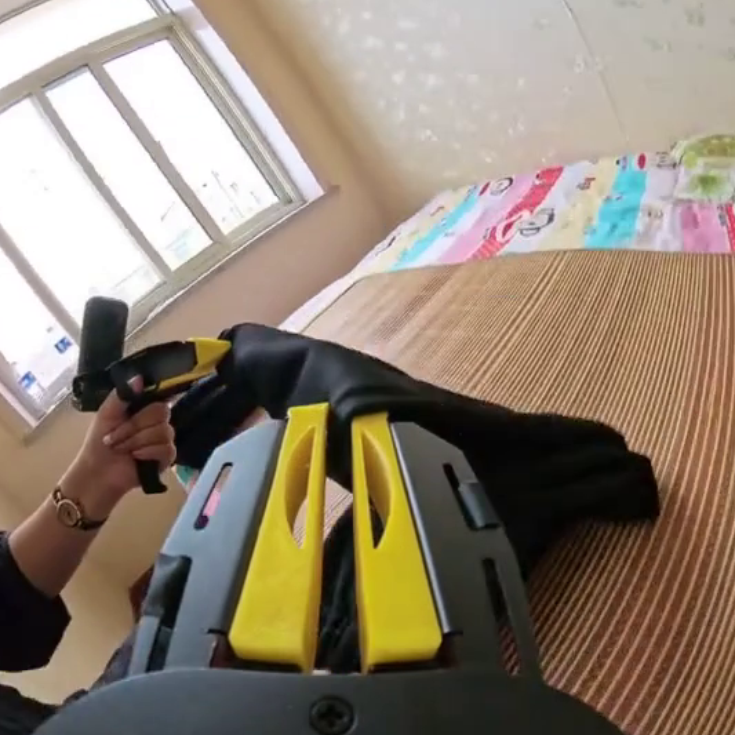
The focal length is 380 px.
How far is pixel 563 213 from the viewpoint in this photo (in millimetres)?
970

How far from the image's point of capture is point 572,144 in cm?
120.9

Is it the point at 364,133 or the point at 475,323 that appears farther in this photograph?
the point at 364,133

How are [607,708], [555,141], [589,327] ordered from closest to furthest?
[607,708], [589,327], [555,141]

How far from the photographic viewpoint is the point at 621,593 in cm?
25.9

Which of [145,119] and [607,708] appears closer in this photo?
[607,708]

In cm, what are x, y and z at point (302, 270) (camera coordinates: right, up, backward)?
(-30.6, 47.0, -182.6)

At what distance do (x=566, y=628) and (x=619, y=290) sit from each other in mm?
563

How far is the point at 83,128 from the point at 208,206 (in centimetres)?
76.4

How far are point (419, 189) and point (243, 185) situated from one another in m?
0.91

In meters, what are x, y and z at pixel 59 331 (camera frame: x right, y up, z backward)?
(-1.321, 0.199, -1.342)

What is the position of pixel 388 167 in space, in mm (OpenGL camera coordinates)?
(120, 1019, -1848)

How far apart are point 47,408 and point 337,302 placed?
1.29m

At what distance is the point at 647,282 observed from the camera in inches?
22.89

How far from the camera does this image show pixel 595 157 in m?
1.19

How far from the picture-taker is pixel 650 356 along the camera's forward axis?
18.33 inches

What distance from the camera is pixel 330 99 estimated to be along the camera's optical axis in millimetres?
1770

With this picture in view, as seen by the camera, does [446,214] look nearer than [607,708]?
No

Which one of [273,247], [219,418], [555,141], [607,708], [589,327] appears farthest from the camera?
[273,247]

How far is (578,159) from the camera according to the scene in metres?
1.23

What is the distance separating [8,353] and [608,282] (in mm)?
2037

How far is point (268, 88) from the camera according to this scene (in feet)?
5.59

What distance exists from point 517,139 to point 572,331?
1165mm
